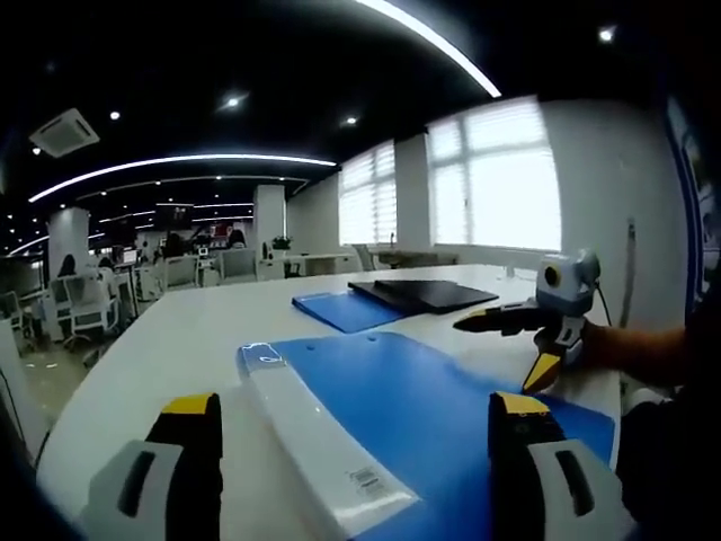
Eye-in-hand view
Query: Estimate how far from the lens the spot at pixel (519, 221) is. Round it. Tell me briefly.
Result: Looks like 2.0 m.
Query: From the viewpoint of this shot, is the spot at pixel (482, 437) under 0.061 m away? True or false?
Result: False
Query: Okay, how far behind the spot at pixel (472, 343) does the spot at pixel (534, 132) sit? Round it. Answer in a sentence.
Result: That's about 1.2 m.
